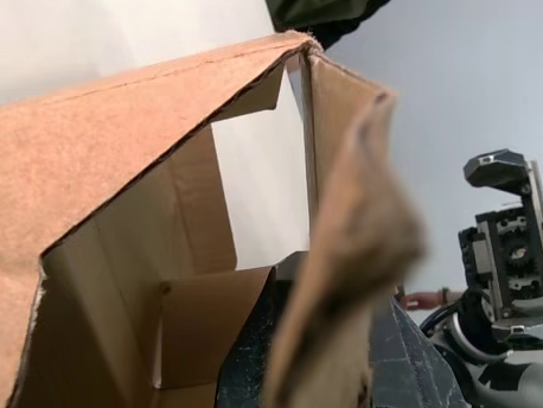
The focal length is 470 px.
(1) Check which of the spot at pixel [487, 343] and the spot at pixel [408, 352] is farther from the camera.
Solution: spot at pixel [487, 343]
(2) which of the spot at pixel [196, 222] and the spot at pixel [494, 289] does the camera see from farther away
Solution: spot at pixel [494, 289]
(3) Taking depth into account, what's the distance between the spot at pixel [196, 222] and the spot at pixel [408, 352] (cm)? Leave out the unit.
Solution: 14.6
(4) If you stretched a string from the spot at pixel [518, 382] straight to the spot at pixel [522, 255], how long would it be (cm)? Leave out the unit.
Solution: 21.2
